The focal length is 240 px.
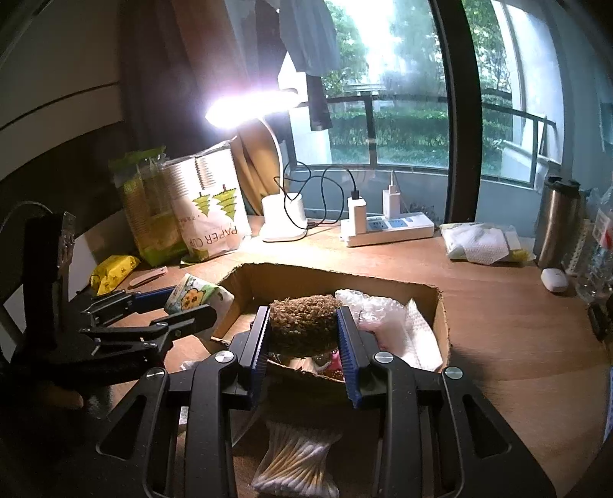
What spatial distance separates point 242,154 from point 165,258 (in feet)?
0.986

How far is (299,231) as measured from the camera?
50.2 cm

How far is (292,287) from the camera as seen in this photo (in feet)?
1.012

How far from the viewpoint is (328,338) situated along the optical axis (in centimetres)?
11.6

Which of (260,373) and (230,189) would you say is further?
(230,189)

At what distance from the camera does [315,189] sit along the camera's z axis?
22.48 inches

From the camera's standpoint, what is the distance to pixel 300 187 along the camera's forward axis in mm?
560

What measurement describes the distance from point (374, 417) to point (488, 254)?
1.072 ft

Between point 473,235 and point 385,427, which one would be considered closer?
point 385,427

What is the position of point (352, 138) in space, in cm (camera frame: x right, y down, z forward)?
(12.5, -28.4, 54.0)

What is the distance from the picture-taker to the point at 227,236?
1.515ft

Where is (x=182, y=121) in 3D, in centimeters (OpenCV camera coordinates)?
(-29.9, -31.9, 46.6)

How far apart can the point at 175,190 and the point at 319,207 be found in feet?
1.121

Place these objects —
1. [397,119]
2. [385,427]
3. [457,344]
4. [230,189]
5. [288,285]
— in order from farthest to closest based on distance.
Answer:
[397,119]
[230,189]
[288,285]
[457,344]
[385,427]

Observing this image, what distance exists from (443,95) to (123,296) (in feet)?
2.241

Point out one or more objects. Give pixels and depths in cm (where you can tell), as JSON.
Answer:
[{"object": "brown plush toy", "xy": [302, 333], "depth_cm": 11.4}, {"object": "box", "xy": [337, 276], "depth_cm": 27.1}, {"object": "tissue pack", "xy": [195, 297], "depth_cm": 18.2}, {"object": "steel flask", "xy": [559, 222]}, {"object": "white paper towel", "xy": [417, 337], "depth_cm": 20.0}]

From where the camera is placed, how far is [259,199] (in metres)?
0.589

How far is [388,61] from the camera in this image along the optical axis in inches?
15.68
